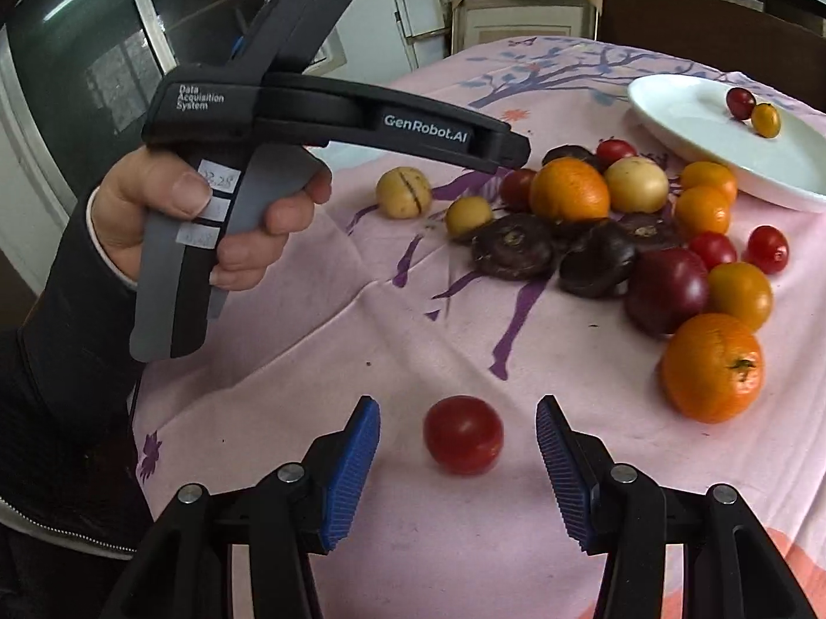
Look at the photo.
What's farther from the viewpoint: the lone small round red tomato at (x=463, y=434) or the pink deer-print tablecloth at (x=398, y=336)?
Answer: The pink deer-print tablecloth.
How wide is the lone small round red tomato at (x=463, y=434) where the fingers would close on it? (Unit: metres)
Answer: Around 0.029 metres.
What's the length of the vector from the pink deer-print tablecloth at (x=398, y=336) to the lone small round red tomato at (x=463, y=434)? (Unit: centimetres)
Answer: Around 7.5 centimetres.
